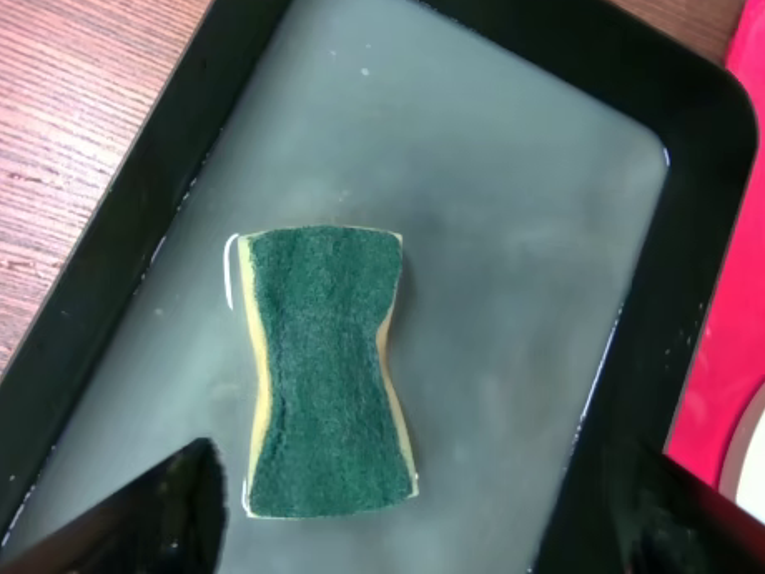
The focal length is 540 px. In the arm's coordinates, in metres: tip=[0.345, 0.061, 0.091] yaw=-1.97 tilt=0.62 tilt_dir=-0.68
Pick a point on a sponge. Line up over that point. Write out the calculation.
Sponge: pixel (331, 468)
Going straight down, the gripper lands at: (368, 416)
Gap right in the picture ≈ -0.011 m
Gap up in the picture ≈ -0.015 m
Picture right, in the arm's axes = (cos(yaw), sin(yaw)) = (cos(-1.97), sin(-1.97)) = (-0.389, -0.921)
Picture up, in the arm's axes = (-sin(yaw), cos(yaw)) = (0.921, -0.389)
Move = gap right * picture right + gap up * picture up = -0.011 * (-0.389, -0.921) + (-0.015) * (0.921, -0.389) = (-0.010, 0.016) m
New position = tip + move = (0.345, 0.061) + (-0.010, 0.016) = (0.335, 0.077) m
Distance to move = sqrt((-0.010)^2 + 0.016^2) = 0.019 m
Lined up before the move (within 0.02 m)? 0.019 < 0.02, so yes
